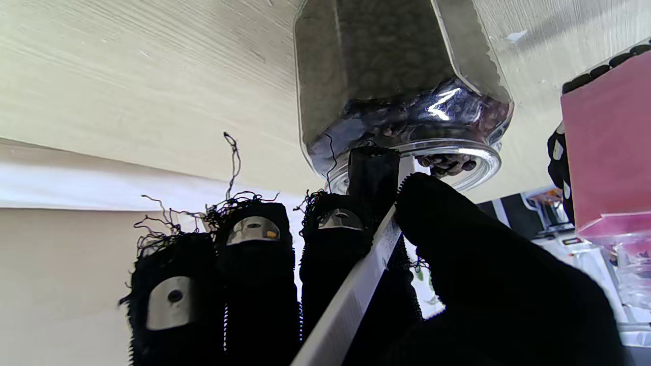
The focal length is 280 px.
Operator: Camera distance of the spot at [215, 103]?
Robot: 0.290 metres
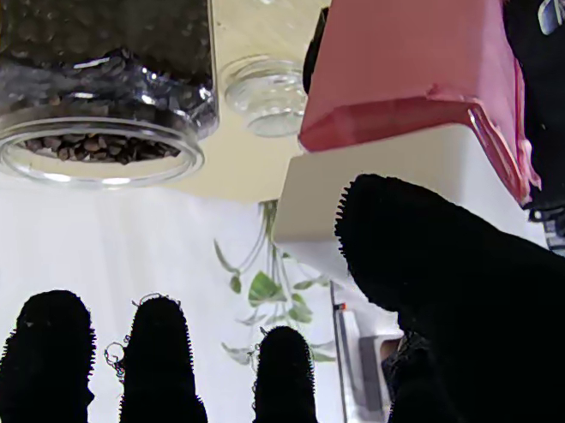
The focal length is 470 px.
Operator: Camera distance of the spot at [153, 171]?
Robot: 0.266 metres
